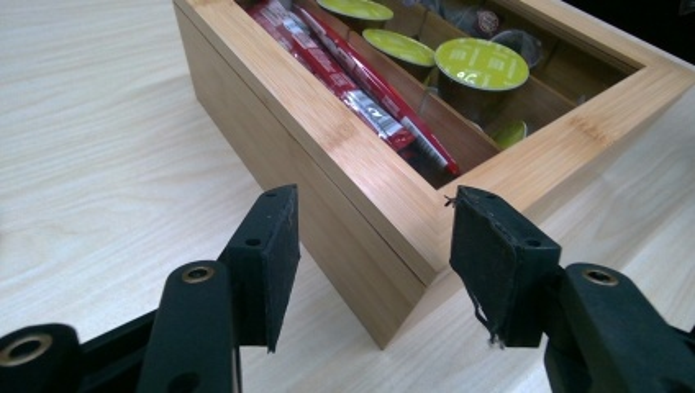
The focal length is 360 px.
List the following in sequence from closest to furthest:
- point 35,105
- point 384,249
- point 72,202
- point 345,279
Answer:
point 384,249 → point 345,279 → point 72,202 → point 35,105

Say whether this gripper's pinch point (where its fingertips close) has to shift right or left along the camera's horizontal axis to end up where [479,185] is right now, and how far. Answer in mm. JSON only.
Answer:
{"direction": "right", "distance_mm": 37}

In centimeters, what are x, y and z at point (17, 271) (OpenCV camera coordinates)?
(-16.8, 3.8, 18.0)

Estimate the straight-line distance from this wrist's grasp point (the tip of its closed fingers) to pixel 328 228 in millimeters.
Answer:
56

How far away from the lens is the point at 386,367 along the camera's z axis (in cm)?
17.2

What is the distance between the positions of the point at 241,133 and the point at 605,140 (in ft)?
0.623

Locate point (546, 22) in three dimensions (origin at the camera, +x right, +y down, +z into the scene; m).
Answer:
(0.138, -0.121, 0.245)

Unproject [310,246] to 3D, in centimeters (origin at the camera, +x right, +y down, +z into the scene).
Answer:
(-2.0, 2.8, 19.8)

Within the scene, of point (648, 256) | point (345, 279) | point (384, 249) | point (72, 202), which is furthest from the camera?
point (648, 256)

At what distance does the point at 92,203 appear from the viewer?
0.209m

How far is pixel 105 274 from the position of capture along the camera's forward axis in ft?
0.605

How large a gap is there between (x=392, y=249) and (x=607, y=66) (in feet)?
0.687

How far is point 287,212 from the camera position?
89 mm

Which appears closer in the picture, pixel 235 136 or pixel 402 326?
pixel 402 326

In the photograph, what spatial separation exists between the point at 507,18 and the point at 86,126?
316 mm

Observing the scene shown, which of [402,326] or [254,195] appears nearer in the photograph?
[402,326]

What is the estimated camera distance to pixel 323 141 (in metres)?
0.139

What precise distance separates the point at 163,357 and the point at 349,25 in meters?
0.222

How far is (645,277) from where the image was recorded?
0.221 meters

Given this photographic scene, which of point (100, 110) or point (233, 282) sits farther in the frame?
point (100, 110)

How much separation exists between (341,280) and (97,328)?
0.118 m

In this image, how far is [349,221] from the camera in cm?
14.5

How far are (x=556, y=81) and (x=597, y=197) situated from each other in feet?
0.299

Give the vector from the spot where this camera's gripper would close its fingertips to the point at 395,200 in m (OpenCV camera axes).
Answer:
(0.007, -0.006, 0.012)

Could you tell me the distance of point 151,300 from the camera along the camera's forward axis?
0.587 feet

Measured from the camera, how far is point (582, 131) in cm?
16.1

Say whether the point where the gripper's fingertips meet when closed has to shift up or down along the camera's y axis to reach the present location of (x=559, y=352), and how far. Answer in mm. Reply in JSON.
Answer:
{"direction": "down", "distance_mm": 22}
